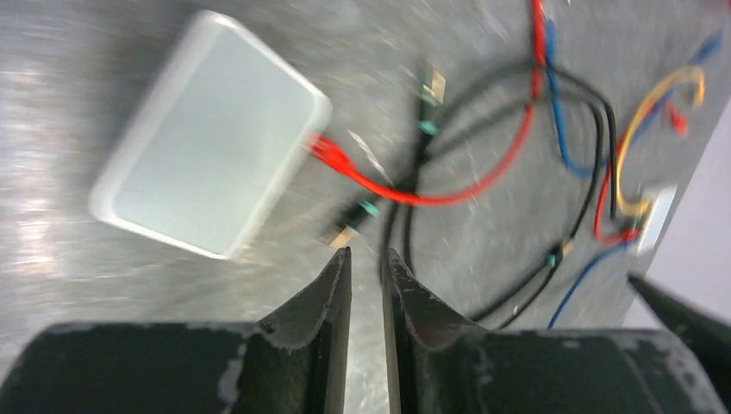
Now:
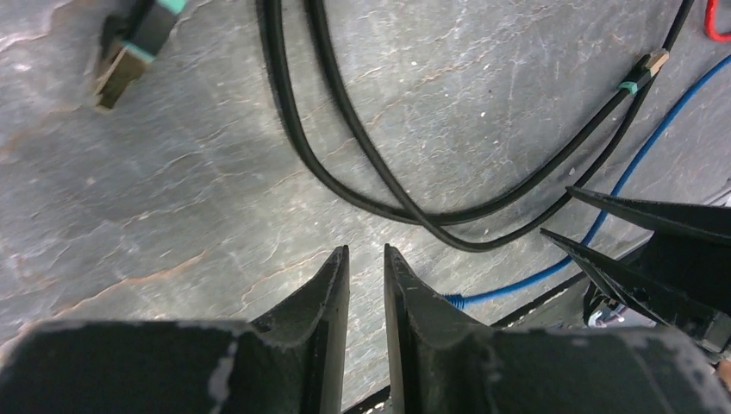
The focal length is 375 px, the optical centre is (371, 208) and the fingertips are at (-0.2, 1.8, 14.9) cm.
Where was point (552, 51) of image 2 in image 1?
[511, 238]
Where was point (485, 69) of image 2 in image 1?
[477, 245]
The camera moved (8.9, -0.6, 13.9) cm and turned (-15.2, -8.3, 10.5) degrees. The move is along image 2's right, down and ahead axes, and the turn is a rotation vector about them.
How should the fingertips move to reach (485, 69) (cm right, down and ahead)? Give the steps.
In image 1: (477, 245)
Lens distortion: small
With the camera's turn undone = (477, 245) rotated by (15.2, 8.3, -10.5) degrees = (537, 118)
Disparity in x = 537 - 485 = 52 px
Pixels from centre = 537 - 371 = 166 px
Depth = (focal length · move right - pixels from centre · move ahead) / disparity = (375 · 8.9 - 166 · 13.9) / 52 = (3337.5 - 2307.4) / 52 = 1030.1 / 52 = 19.8 cm
Right of the camera = (x - centre x) · depth / focal length = (485 - 371) · 19.8 / 375 = 6.0 cm
Down from the camera = (y - centre y) · depth / focal length = (69 - 208) · 19.8 / 375 = -7.3 cm
Offset = (right, down, depth) - fingertips = (6.0, -7.3, 19.8) - (-0.2, 1.8, 14.9) = (6.2, -9.1, 4.9) cm
Between the fingers? no
